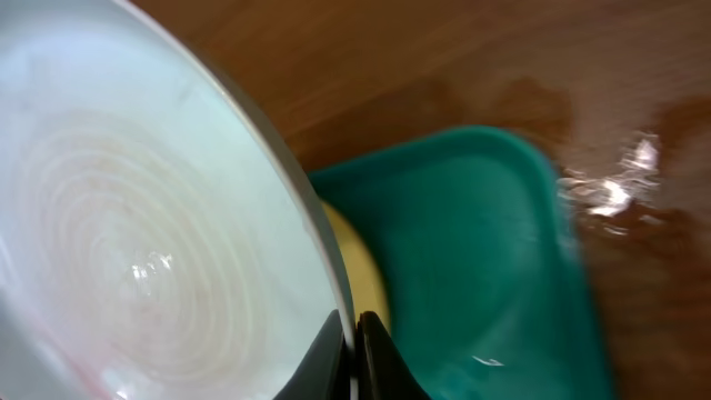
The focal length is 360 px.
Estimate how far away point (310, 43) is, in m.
0.298
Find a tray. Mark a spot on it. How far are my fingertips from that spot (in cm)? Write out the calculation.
Where the fingertips would meet: pixel (351, 331), depth ~ 9.5 cm
Tray: pixel (452, 207), depth ~ 21.7 cm
Ahead = object depth - fingertip depth = 21.7 - 9.5 = 12.2 cm
Right of the fingertips ~ 6.1 cm
Down from the fingertips ~ -3.0 cm
Distance = sqrt(ahead**2 + right**2 + down**2) = sqrt(12.2**2 + 6.1**2 + (-3.0)**2) = 14.0 cm
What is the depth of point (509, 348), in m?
0.194
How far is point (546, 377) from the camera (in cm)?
18.4
